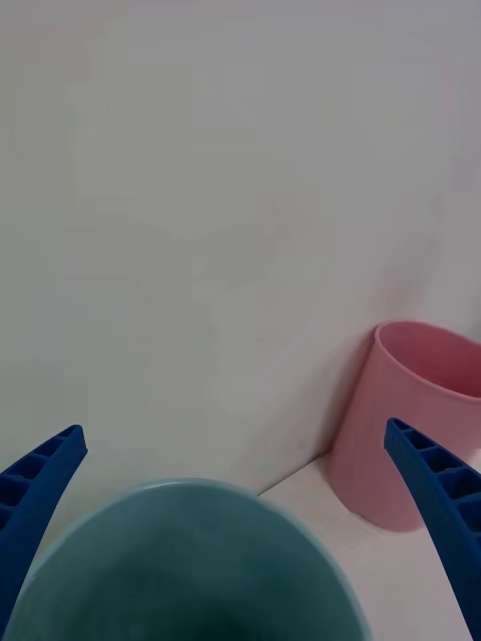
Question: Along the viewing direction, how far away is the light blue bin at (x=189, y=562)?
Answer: I'd estimate 0.267 m.

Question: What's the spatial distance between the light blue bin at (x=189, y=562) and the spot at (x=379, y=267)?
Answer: ~0.328 m

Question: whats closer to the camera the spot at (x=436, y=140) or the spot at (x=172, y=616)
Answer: It looks like the spot at (x=172, y=616) is nearer.

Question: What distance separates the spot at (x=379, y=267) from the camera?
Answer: About 0.423 m.

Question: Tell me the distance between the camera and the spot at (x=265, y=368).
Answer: Its depth is about 0.381 m.

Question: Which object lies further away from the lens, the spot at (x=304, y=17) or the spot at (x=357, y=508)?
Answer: The spot at (x=357, y=508) is deeper.

